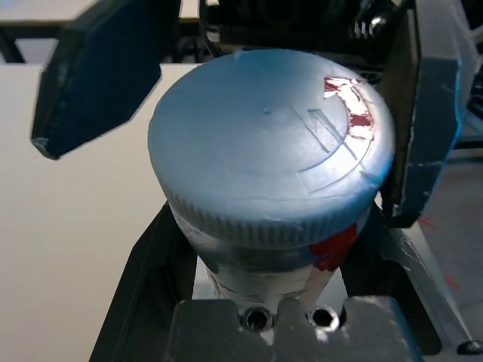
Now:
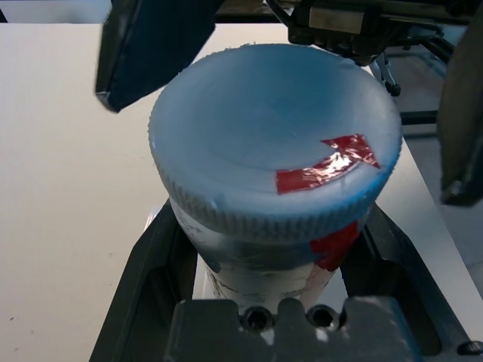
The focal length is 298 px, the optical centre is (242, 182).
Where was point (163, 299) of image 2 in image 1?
on the gripper
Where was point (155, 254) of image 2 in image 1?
on the gripper
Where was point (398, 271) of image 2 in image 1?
on the gripper
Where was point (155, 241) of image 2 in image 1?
on the gripper
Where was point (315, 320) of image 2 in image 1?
on the gripper
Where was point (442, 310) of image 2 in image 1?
on the gripper
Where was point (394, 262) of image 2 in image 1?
on the gripper
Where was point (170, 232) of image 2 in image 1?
on the gripper
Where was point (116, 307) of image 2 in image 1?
on the gripper
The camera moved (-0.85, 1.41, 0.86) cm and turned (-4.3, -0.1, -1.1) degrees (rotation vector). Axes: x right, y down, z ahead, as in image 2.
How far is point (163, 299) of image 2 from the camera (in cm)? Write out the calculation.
Same point in image 1: it moves with the camera, so can't triangulate
Depth ≈ 8.3 cm
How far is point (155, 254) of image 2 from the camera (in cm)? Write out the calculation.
Same point in image 1: it moves with the camera, so can't triangulate
Depth ≈ 8.2 cm
